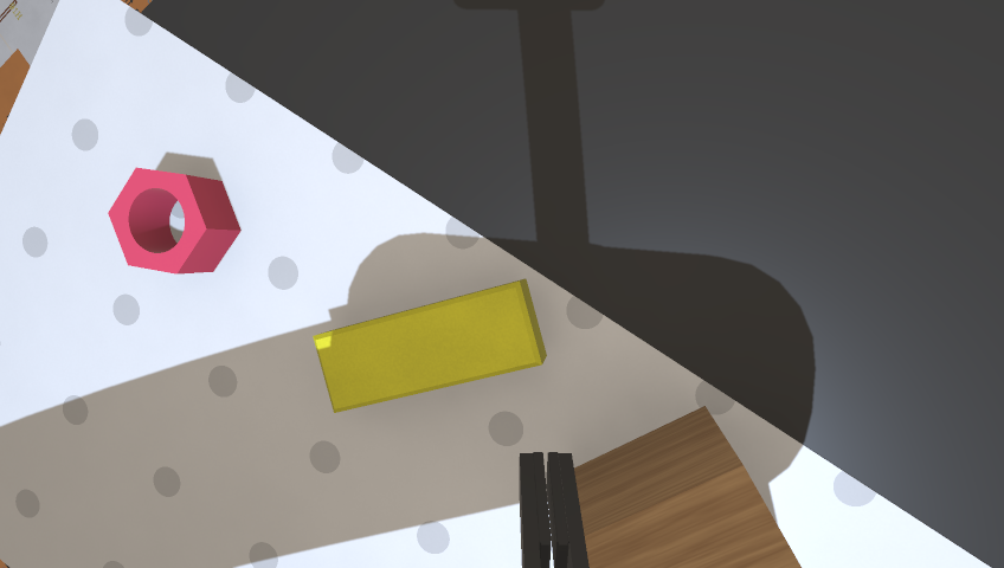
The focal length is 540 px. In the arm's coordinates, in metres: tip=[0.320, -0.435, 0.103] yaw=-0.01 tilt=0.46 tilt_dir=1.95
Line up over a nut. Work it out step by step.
Nut: at (153, 228)
Where the gripper would land: (560, 408)
Offset right in the picture ≈ -0.139 m
Offset up in the picture ≈ 0.058 m
Picture right, in the arm's axes = (cos(yaw), sin(yaw)) = (cos(-0.01), sin(-0.01)) = (1.000, -0.010)
Picture up, in the arm's axes = (-sin(yaw), cos(yaw)) = (0.010, 1.000)
Move = offset right * picture right + offset up * picture up = -0.139 * (1.000, -0.010) + 0.058 * (0.010, 1.000) = (-0.138, 0.059) m
Target = tip + move = (0.320, -0.435) + (-0.138, 0.059) = (0.182, -0.376) m
Length of the move = sqrt((-0.138)^2 + 0.059^2) = 0.150 m
Lined up already (within 0.02 m)? 0.150 >= 0.02, so no
